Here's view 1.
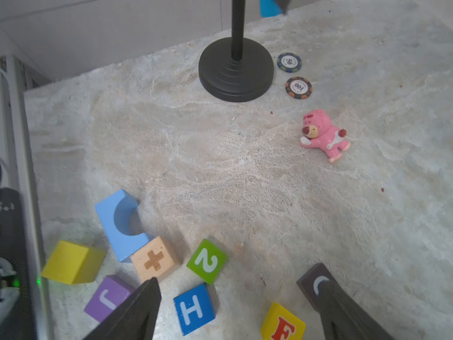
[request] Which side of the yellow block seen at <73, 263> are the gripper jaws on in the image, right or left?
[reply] right
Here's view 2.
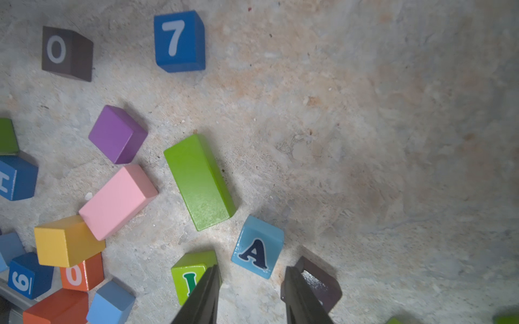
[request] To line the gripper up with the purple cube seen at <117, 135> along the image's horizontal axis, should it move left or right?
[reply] left
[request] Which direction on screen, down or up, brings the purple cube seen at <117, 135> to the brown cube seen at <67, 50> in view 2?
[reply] up
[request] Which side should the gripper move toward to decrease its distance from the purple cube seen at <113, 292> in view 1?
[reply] left
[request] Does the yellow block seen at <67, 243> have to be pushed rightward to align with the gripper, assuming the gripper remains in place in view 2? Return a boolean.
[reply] true
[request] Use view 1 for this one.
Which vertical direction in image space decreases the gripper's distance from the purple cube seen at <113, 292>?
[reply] down
